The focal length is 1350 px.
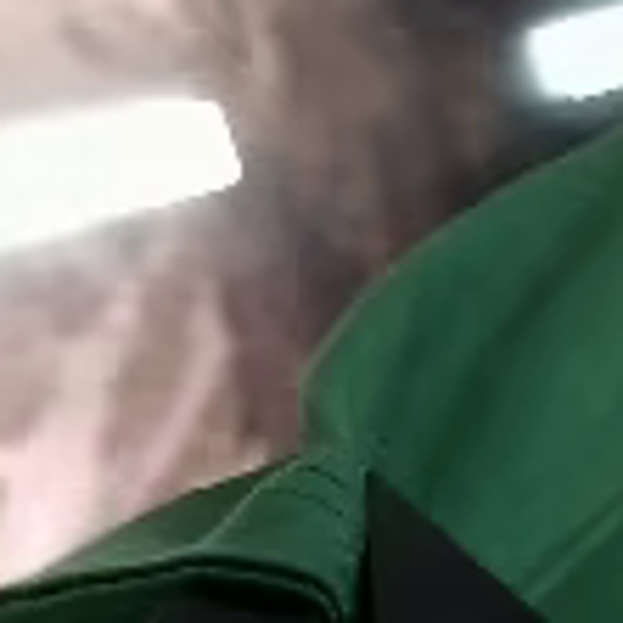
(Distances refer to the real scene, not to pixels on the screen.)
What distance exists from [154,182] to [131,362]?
50 millimetres

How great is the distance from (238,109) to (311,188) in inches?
1.21

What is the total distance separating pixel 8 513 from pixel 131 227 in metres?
0.082

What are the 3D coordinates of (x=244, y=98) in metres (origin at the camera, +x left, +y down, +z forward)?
(0.019, -0.061, 0.384)

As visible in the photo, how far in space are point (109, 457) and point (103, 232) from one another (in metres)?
0.059

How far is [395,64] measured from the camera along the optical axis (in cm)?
41.5

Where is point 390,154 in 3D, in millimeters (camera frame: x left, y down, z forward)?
(-24, -48, 408)

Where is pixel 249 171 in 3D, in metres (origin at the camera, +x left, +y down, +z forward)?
(0.017, -0.040, 0.381)

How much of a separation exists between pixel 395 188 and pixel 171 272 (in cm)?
8.1

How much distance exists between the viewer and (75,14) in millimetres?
363

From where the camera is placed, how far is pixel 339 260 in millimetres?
391

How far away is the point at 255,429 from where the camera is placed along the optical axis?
366 mm

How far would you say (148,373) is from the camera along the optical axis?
1.161 ft

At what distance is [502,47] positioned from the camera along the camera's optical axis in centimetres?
44.0

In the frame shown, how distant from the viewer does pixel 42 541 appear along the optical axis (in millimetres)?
331

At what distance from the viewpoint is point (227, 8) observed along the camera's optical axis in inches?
15.18

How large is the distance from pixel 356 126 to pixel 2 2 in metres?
0.109

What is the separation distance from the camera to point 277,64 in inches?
15.42
